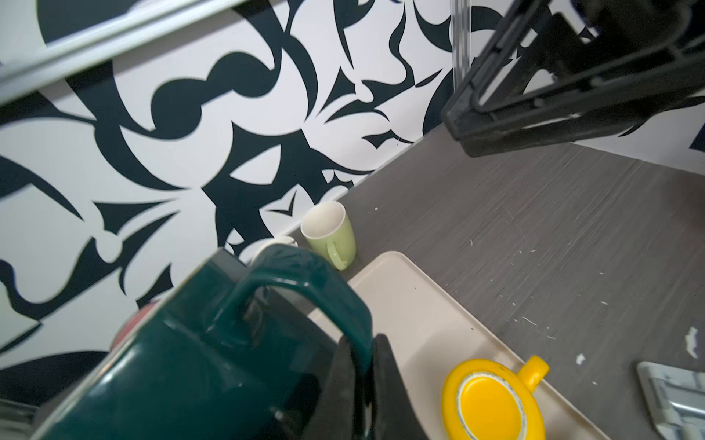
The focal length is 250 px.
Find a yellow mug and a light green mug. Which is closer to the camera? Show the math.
Yellow mug: at (488, 404), depth ≈ 21.0 cm
Light green mug: at (339, 249), depth ≈ 43.3 cm
Depths: 21.0 < 43.3
Answer: yellow mug
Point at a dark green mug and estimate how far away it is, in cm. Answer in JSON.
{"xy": [219, 369], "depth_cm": 7.5}
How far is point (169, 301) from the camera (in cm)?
7.3
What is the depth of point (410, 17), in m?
0.596
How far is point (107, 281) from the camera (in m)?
0.455
